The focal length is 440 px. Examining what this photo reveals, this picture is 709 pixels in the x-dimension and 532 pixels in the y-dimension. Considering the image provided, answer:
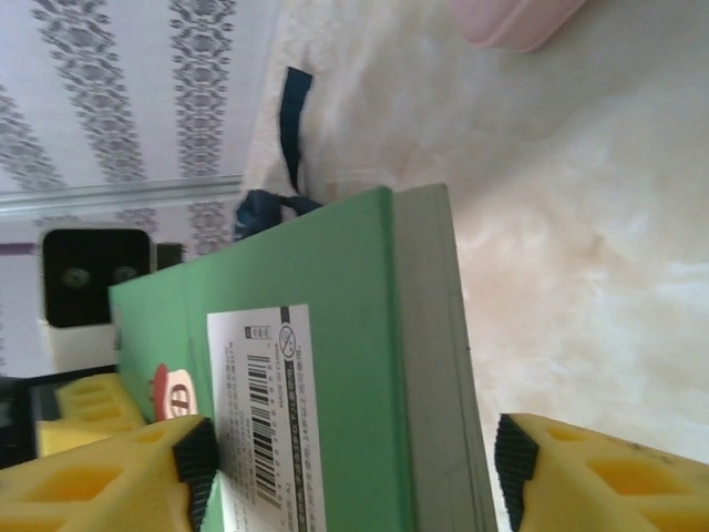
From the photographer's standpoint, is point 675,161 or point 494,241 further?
point 494,241

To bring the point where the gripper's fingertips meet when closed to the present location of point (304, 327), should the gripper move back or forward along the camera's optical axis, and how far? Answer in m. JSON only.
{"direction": "back", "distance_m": 0.023}

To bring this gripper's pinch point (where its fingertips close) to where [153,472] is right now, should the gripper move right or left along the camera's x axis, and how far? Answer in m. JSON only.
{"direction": "left", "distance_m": 0.032}

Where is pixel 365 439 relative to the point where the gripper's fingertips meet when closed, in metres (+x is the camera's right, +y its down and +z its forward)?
(0.001, -0.012, -0.033)

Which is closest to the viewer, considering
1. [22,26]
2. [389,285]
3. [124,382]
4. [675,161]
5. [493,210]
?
[389,285]

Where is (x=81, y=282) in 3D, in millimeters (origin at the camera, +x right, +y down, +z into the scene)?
(-114, 5, 181)

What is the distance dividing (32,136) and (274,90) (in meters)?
0.382

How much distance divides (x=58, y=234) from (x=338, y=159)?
0.775 feet

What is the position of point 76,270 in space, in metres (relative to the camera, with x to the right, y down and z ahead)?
(-0.115, 0.000, 0.179)

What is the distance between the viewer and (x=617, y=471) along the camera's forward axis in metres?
0.070

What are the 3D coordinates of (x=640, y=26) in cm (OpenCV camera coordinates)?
(8.7, -7.4, 13.1)

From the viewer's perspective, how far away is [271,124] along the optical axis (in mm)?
568

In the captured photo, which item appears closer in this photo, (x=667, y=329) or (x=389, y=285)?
(x=389, y=285)

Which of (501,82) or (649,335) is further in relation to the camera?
(501,82)

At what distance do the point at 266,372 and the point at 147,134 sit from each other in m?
0.722

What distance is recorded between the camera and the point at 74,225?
17.8cm

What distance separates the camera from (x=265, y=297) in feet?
0.260

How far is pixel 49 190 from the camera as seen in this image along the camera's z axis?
0.777m

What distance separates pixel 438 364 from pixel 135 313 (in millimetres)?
121

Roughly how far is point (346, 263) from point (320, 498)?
0.037 meters

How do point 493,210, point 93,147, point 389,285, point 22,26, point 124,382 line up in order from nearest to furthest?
point 389,285
point 124,382
point 493,210
point 22,26
point 93,147

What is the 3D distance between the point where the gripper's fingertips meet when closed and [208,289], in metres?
0.046

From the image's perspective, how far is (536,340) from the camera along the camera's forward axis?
191mm

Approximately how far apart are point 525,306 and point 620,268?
51 mm

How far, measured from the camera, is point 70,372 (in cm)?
17.5

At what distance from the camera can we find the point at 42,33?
1.510ft

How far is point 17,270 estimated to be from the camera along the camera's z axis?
29.86 inches
